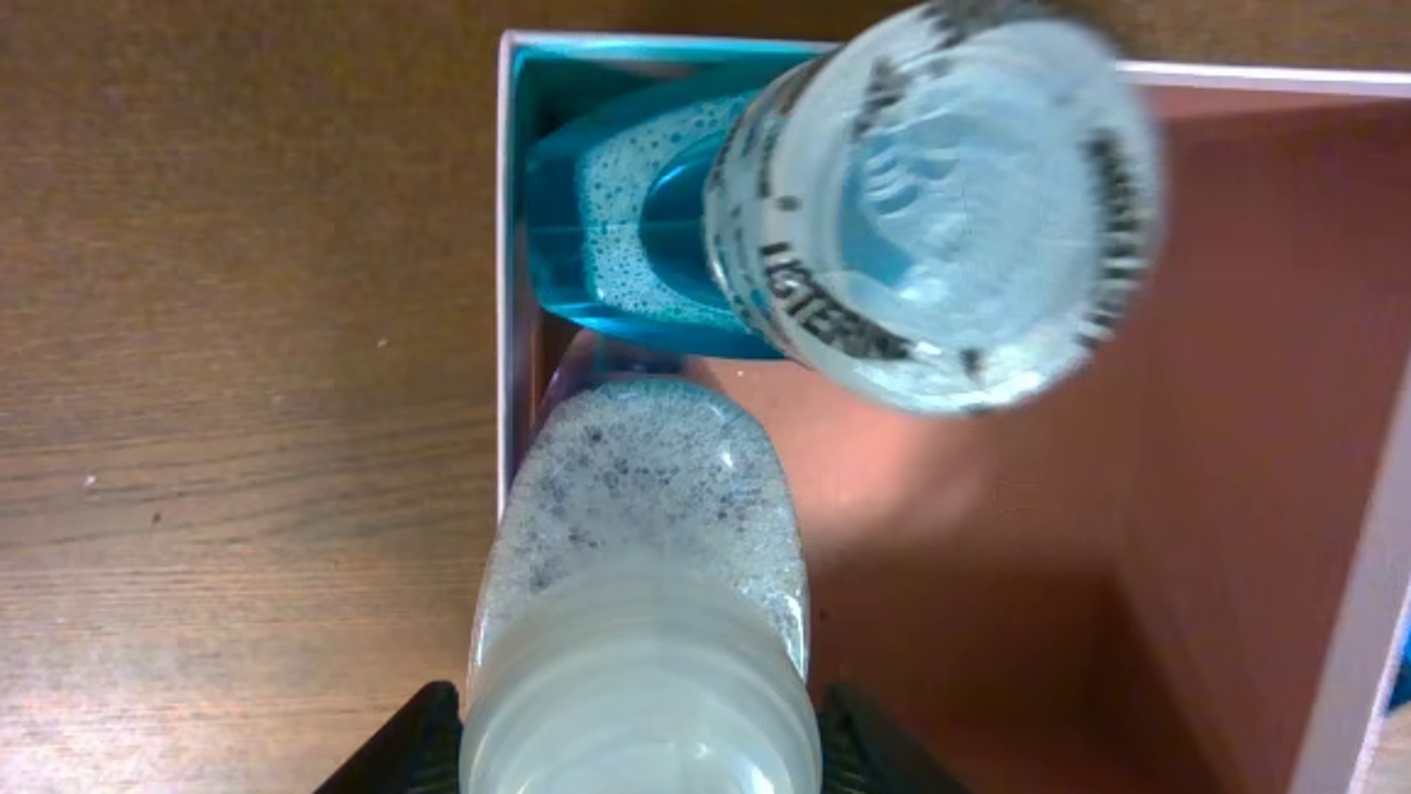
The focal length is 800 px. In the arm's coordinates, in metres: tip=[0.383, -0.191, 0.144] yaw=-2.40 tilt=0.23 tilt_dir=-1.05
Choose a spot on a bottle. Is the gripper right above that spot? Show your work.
Bottle: pixel (926, 218)
Where the gripper would land: (641, 722)
Gap right in the picture ≈ 0.019 m
Gap up in the picture ≈ 0.057 m
Picture right, in the arm's axes = (cos(yaw), sin(yaw)) = (cos(-2.40), sin(-2.40)) = (-0.737, -0.675)
Picture up, in the arm's axes = (-sin(yaw), cos(yaw)) = (0.675, -0.737)
Move = gap right × picture right + gap up × picture up = 0.019 × (-0.737, -0.675) + 0.057 × (0.675, -0.737) = (0.024, -0.055) m
Target = tip + move = (0.383, -0.191) + (0.024, -0.055) = (0.407, -0.246) m
Distance to move = √(0.024² + (-0.055)²) = 0.060 m
Lined up (within 0.02 m)? 0.060 ≥ 0.02, so no
